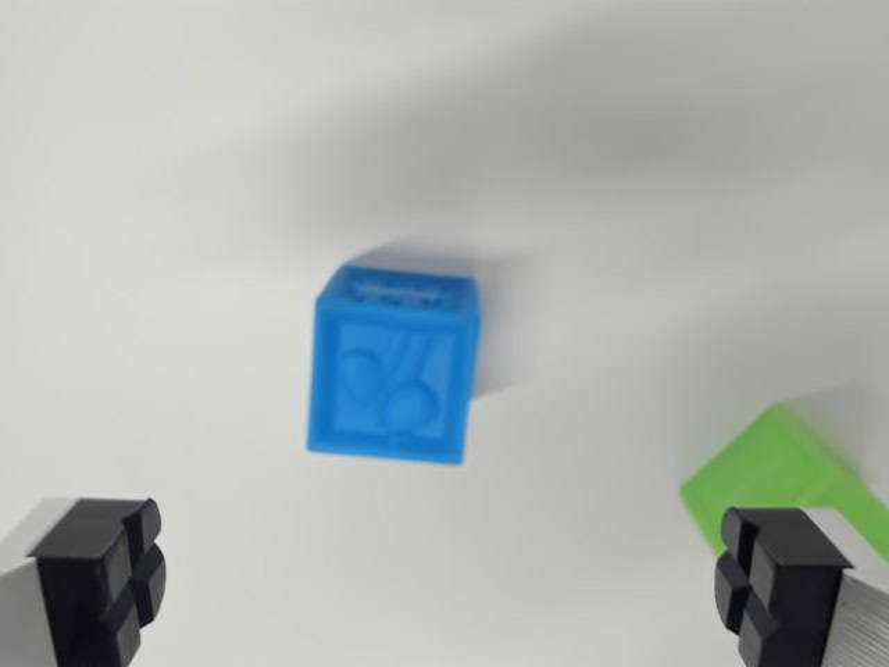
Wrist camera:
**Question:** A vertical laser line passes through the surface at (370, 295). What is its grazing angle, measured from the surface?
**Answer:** 0°

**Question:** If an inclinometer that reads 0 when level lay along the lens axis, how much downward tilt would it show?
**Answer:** 73°

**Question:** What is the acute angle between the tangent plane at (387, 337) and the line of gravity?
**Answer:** 87°

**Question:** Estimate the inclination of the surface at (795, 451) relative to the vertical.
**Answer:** 1°

